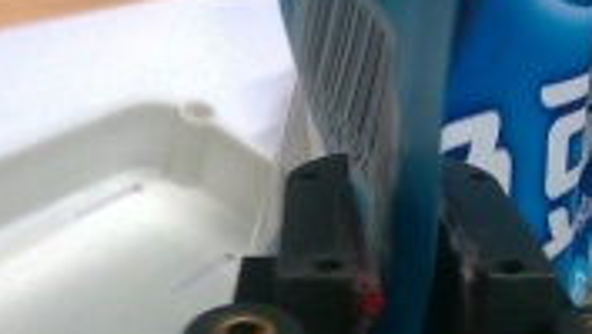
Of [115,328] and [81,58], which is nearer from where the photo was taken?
[115,328]

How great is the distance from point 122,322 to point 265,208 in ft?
0.247

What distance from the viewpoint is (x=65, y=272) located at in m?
0.275

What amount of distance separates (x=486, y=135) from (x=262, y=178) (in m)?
0.203

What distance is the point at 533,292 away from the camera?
0.077 meters

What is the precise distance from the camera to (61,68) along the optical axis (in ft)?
1.304

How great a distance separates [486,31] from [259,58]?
0.363 meters

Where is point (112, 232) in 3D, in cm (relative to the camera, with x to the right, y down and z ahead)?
(-7.4, 2.7, 29.7)

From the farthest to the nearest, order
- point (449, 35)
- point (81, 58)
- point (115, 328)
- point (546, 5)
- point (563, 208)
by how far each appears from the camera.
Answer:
point (81, 58) > point (115, 328) > point (563, 208) > point (546, 5) > point (449, 35)

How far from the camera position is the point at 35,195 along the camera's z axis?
0.937 ft

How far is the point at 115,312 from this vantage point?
10.44 inches

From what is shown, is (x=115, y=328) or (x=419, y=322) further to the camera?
(x=115, y=328)

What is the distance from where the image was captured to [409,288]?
8.8 centimetres

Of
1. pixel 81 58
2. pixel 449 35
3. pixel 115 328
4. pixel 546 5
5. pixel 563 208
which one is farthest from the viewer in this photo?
pixel 81 58

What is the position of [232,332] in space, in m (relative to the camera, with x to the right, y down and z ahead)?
(-0.006, 0.016, 0.072)

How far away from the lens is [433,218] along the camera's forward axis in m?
0.086

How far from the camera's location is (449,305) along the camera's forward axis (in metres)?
0.082

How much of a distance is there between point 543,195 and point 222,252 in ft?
0.640

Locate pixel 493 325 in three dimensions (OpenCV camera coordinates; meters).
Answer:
(0.021, 0.017, 0.077)

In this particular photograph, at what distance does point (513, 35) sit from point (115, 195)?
241 millimetres

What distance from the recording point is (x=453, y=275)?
8.2 centimetres
